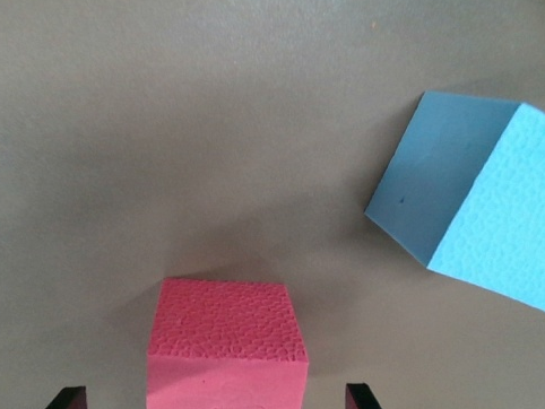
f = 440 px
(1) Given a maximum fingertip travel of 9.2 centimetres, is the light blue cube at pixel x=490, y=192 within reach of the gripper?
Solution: no
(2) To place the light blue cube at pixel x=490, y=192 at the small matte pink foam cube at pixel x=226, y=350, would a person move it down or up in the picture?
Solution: down
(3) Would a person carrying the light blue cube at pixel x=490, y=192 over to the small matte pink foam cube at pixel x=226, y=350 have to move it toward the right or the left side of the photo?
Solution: left
